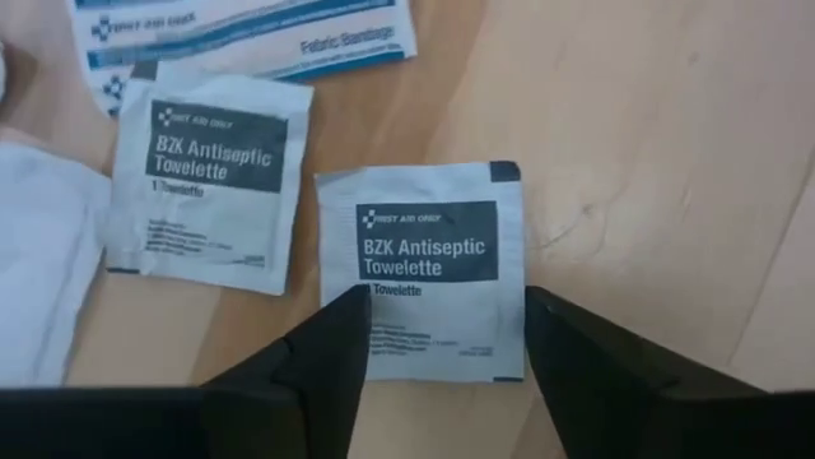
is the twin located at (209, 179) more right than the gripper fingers Nope
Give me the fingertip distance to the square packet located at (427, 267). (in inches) 0.6
